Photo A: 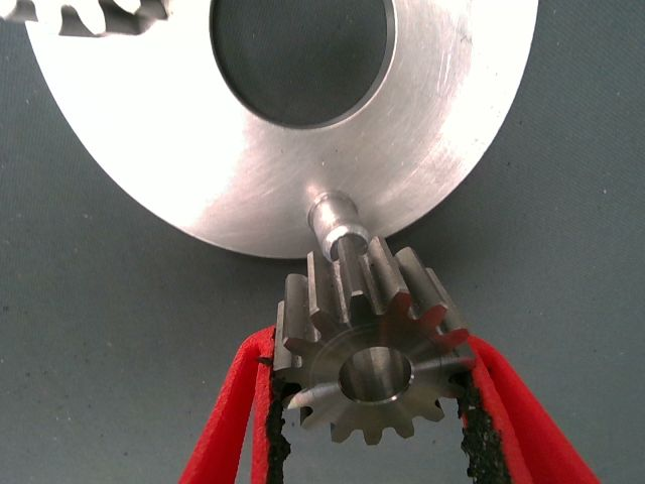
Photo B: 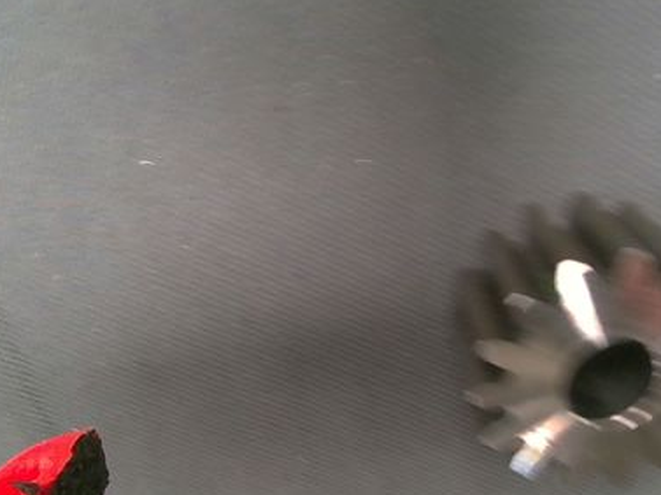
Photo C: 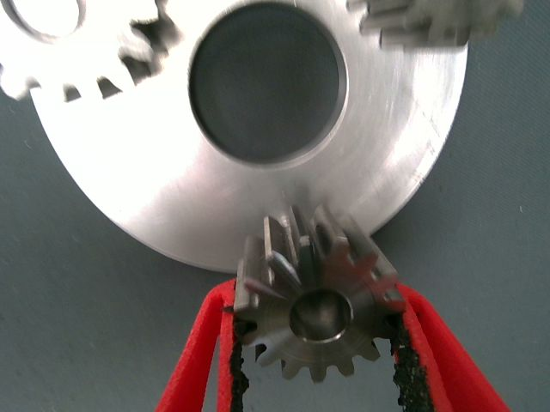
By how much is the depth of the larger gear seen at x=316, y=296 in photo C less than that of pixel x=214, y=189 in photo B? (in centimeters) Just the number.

3.6

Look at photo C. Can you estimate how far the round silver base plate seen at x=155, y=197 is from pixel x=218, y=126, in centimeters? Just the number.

3.3

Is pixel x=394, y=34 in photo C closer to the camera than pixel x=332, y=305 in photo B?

Yes

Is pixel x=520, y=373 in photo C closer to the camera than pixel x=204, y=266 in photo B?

No

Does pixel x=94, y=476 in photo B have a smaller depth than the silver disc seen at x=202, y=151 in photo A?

Yes

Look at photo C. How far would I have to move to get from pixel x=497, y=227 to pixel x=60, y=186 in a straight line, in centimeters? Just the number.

18.7

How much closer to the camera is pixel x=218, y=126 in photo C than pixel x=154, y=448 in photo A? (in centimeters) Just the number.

6.1

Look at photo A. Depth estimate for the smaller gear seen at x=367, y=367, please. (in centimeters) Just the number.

8.5

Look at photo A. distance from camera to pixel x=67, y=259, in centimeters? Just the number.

13.2

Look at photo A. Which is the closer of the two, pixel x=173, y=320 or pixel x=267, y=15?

pixel x=267, y=15

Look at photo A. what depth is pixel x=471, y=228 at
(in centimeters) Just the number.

15.6

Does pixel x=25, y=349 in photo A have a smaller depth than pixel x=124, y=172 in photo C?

No

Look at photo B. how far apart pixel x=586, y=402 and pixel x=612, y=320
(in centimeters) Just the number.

1.5

